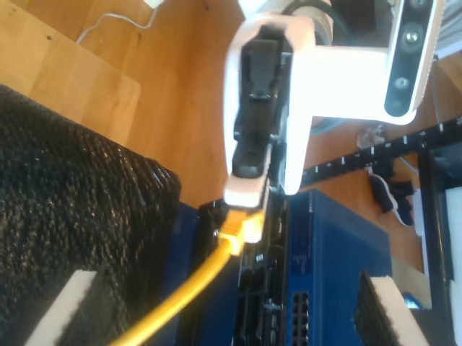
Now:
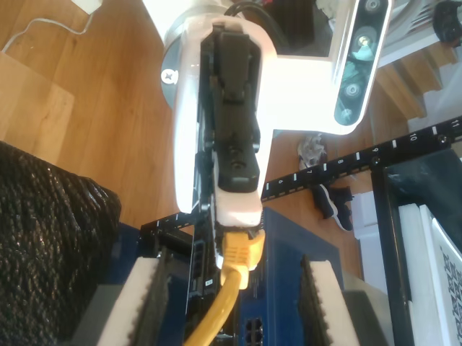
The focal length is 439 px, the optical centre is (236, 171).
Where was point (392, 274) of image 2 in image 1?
[434, 253]
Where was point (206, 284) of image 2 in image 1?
[257, 259]
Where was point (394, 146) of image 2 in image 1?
[441, 130]
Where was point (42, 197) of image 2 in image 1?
[114, 174]
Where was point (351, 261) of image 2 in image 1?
[411, 256]
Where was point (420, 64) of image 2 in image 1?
out of view
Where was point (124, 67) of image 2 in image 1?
[185, 59]
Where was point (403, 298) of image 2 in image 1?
[443, 275]
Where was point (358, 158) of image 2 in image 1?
[405, 142]
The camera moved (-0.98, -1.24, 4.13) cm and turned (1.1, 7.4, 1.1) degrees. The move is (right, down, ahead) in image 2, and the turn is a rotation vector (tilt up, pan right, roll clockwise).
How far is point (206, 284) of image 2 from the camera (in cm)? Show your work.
Same point in image 1: (257, 259)
Lens distortion: small
Corrected for the turn = (257, 259) rotated by (-1.1, -7.4, -1.1) degrees = (202, 268)
Parallax in y = 268 - 284 = -16 px
Pixels from centre = 268 - 171 = 97 px
Depth = (focal length · move down - pixels from centre · move ahead) / parallax = (439 · (-1.24) - 97 · 4.13) / (-16) = (-544.36 - 400.61) / (-16) = -944.97 / (-16) = 59.1 cm
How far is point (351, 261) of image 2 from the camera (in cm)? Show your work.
Same point in image 1: (411, 256)
Lens distortion: small
Corrected for the turn = (411, 256) rotated by (-1.1, -7.4, -1.1) degrees = (350, 258)
Parallax in y = 258 - 261 = -3 px, too small to triangulate
Estimated depth ≈ 338.1 cm
